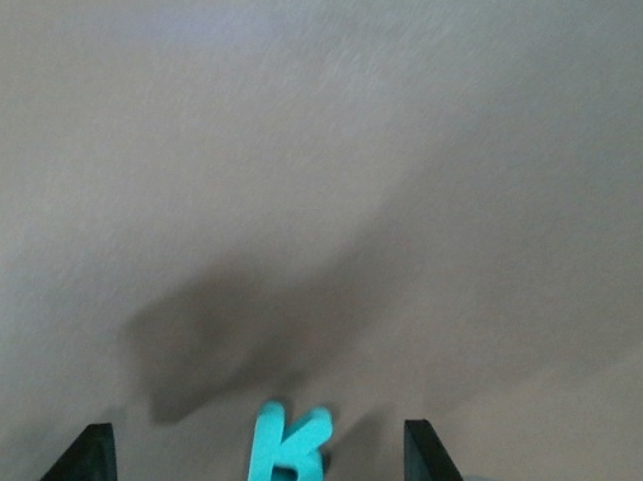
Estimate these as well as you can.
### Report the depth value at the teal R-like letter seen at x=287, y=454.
about 16.2 cm

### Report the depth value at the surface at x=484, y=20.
about 14.8 cm

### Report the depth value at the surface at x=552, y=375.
about 17.2 cm

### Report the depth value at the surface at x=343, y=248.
about 15.8 cm

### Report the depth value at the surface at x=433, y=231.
about 15.9 cm

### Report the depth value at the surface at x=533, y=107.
about 15.4 cm

